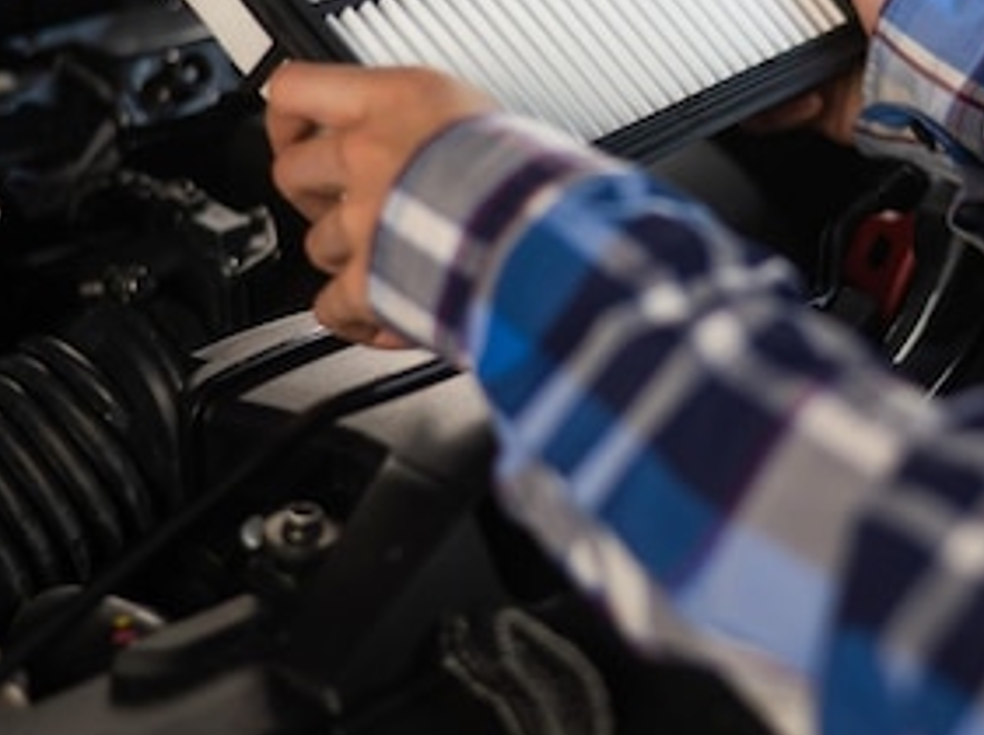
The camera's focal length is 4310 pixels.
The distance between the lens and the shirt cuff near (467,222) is 1.36 m.
